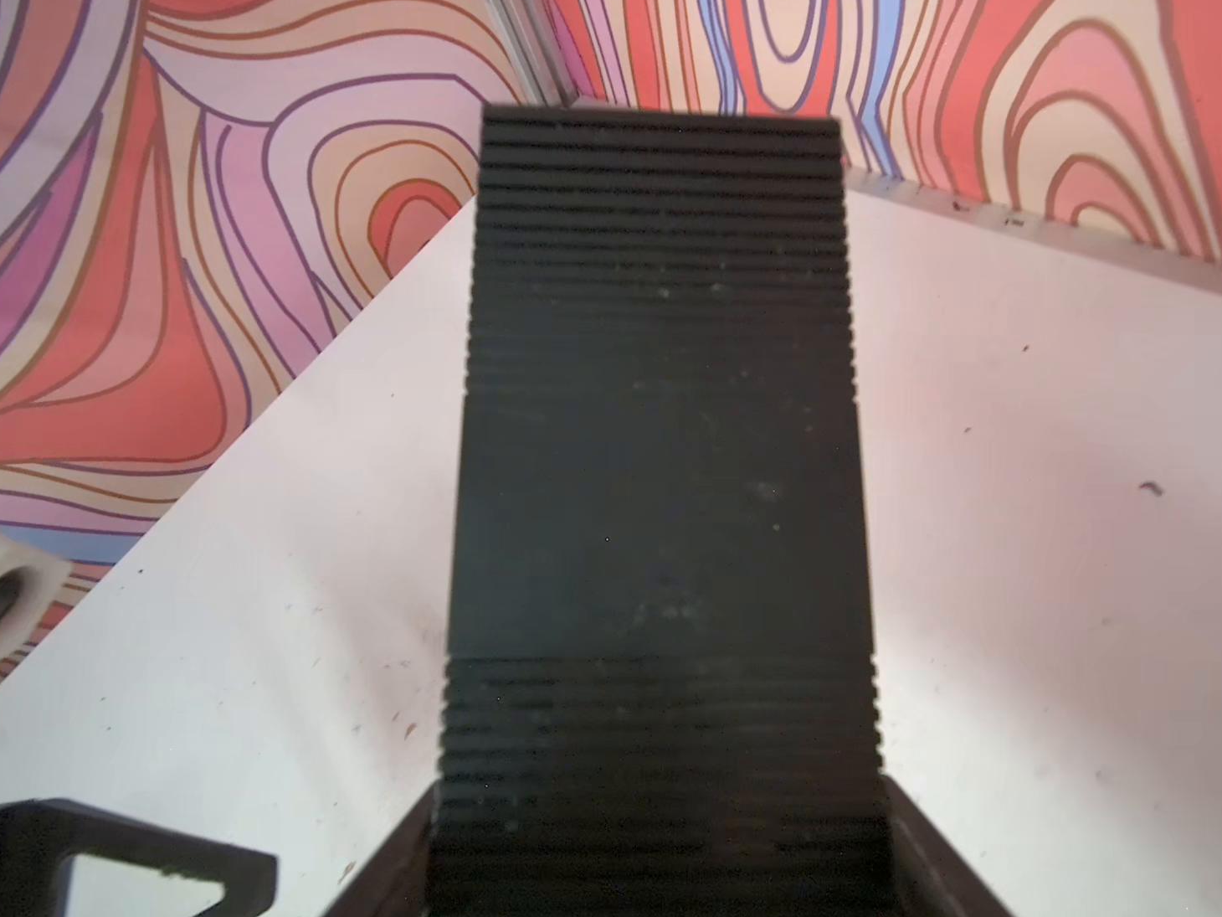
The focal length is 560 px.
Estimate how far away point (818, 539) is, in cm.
8.6
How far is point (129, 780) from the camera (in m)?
0.340
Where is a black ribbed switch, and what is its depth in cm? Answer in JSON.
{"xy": [664, 473], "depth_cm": 8.6}
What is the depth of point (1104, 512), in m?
0.244
